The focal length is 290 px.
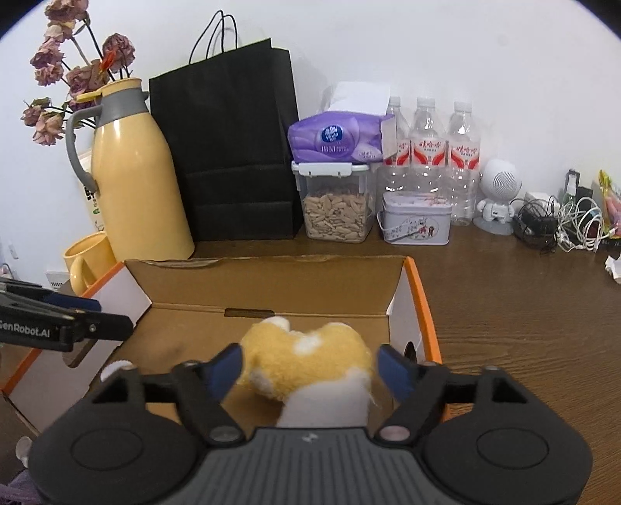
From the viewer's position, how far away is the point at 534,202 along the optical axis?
0.40 meters

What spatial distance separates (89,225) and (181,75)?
1.992 ft

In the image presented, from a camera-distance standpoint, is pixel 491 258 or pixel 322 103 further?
pixel 322 103

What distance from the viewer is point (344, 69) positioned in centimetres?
40.2

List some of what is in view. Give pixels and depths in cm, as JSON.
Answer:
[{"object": "plush toy", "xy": [311, 350], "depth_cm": 18.3}]

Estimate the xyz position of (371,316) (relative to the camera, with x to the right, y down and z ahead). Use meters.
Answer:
(0.060, 0.036, 0.287)

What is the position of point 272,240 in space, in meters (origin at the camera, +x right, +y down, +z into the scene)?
(-0.065, -0.066, 0.473)

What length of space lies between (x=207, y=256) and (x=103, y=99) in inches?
12.25

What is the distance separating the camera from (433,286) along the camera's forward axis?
0.33 metres

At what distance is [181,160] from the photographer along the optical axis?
44.1 cm

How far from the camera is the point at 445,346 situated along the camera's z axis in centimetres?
24.7

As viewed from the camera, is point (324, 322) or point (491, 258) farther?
point (491, 258)

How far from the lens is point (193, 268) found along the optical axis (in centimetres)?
29.2

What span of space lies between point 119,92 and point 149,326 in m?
0.33

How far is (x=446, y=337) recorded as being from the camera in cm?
25.7

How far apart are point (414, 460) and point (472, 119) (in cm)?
51.8

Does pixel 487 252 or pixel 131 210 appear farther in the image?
pixel 487 252

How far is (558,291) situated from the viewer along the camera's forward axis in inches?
11.27
